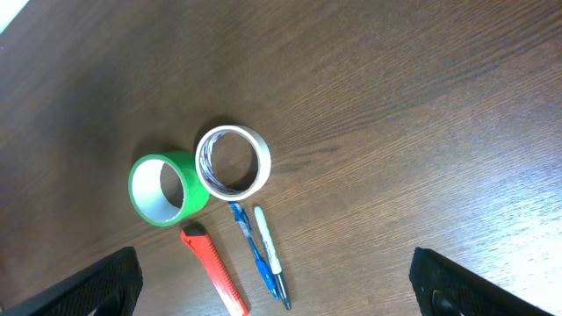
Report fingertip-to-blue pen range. 27.3 cm
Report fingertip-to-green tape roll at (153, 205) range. 32.7 cm
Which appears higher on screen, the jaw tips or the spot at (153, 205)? the spot at (153, 205)
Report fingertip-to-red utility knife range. 31.1 cm
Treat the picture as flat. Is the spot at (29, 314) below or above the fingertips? below
